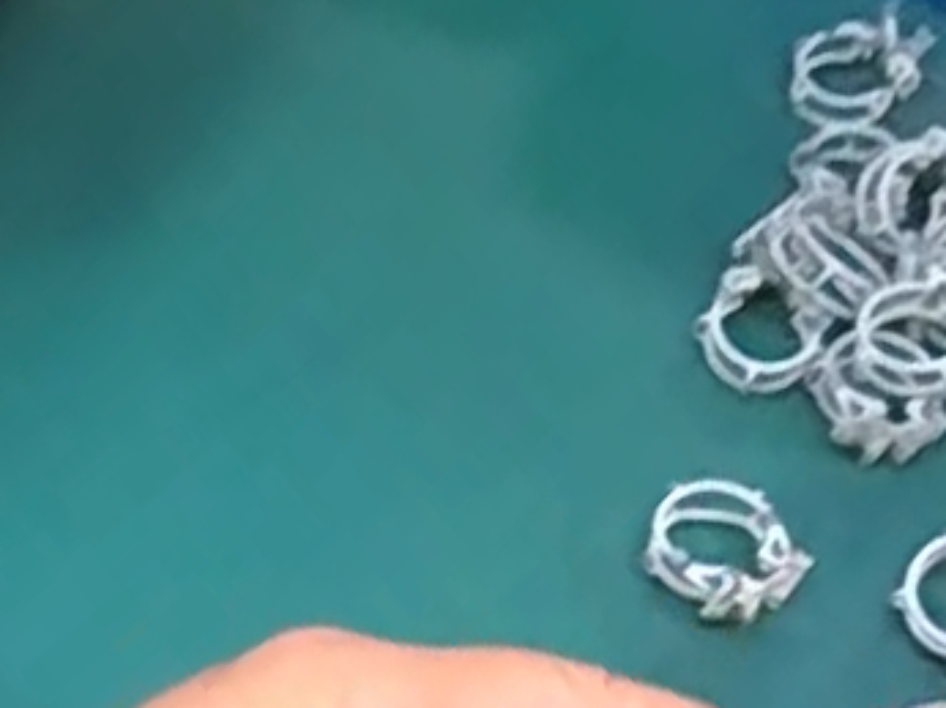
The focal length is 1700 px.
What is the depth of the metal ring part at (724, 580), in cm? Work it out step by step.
Edge pixels: (660, 498), (785, 603)
Actual size ~ 3.2 cm
Apparent size = sqrt((785 - 660)**2 + (603 - 498)**2) = 163 px
Depth = focal length * actual size / apparent size = 1700 * 3.2 / 163 = 33.4 cm
